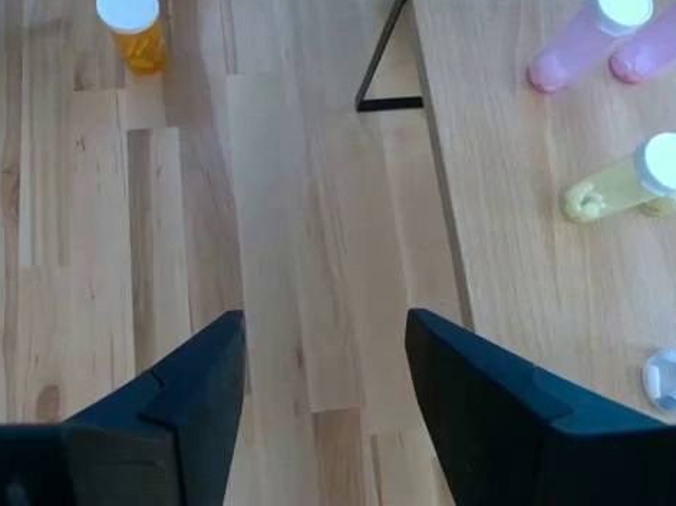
Need the left-right offset of the pink bottle at (x=616, y=12) wrt the fingertips.
A. left: 139 millimeters
B. right: 139 millimeters
=> B.
would 80 millimeters of forward travel leave the gripper short of the pink bottle at (x=616, y=12)
A. Yes
B. No
=> A.
Along the gripper's pointing direction, how far is the fingertip plane from the orange bottle at (x=122, y=17)?
A. 488 millimeters
B. 292 millimeters
C. 815 millimeters
=> B.
Euclidean distance, fingertips → the yellow-green medicine bottle at (x=660, y=171)?
A. 178 millimeters
B. 324 millimeters
=> A.
which way to nudge the arm for the orange bottle at (x=122, y=17), left or right
A. left
B. right
=> A.
